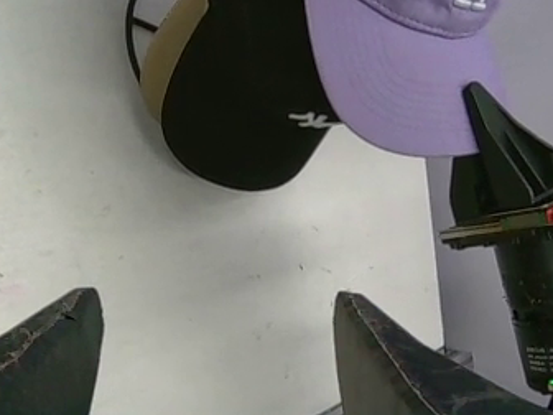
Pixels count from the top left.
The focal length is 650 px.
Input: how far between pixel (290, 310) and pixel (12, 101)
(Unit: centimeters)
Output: Estimated: 33 centimeters.
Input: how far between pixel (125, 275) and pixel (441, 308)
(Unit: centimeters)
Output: Estimated: 55 centimeters.
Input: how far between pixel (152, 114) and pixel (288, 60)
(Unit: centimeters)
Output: Estimated: 15 centimeters.
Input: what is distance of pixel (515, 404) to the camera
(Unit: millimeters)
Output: 83 millimeters from the camera.
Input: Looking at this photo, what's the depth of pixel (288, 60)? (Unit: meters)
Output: Roughly 0.40 meters from the viewpoint.
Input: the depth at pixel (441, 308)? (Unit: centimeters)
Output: Estimated at 91 centimeters.
